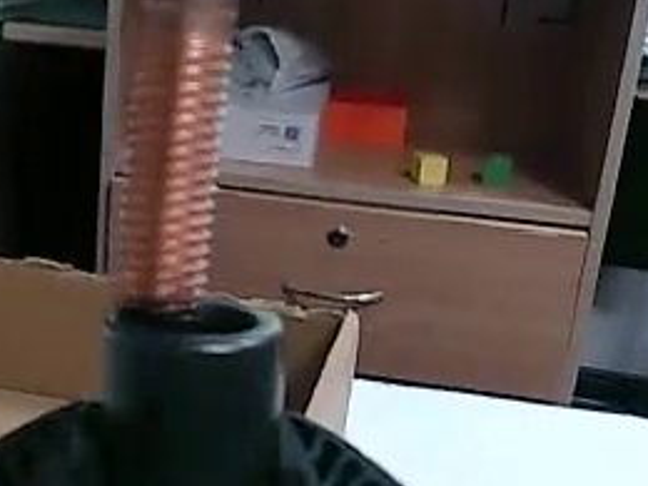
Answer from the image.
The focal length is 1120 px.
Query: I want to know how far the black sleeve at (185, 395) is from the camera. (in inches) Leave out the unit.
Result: 4.6
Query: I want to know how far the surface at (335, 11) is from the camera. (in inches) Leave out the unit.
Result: 58.8
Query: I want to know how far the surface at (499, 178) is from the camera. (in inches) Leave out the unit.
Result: 52.2
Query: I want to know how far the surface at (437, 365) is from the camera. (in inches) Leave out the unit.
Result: 51.4
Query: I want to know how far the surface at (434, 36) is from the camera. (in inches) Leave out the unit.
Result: 58.6
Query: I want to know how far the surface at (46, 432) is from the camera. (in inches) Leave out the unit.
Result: 4.8
